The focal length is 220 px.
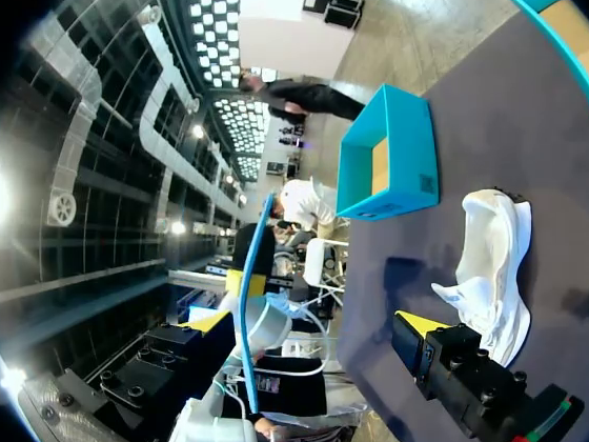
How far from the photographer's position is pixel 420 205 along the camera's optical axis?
1.519ft

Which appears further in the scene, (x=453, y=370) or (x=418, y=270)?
(x=418, y=270)

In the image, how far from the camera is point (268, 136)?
23.786 feet

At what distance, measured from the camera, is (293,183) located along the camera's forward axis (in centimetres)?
242.3

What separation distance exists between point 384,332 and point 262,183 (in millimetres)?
7106

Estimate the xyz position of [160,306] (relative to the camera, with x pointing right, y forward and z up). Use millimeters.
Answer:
(-4172, 5511, -2510)

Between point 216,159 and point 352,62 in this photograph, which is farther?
point 216,159

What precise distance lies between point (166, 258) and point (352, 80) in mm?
6811

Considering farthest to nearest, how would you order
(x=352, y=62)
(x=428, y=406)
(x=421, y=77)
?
(x=352, y=62), (x=421, y=77), (x=428, y=406)

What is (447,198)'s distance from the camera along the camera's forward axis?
39.5cm

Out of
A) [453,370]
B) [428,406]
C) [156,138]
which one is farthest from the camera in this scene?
[156,138]

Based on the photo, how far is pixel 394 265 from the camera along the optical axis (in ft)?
1.919

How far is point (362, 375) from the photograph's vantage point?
636 mm

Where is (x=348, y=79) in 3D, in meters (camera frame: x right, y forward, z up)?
(1.062, 3.899, 3.019)

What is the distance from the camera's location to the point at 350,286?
90.3 centimetres

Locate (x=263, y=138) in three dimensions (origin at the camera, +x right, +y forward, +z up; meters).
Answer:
(-1.112, 7.304, 2.872)

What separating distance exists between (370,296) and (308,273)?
4.286 ft

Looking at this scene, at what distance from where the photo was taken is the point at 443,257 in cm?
38.9

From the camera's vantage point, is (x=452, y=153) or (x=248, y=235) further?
(x=452, y=153)

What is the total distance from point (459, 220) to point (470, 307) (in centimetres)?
24.1

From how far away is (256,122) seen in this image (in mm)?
7057

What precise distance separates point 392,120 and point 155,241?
662.3 cm

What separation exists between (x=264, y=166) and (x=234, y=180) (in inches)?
47.93
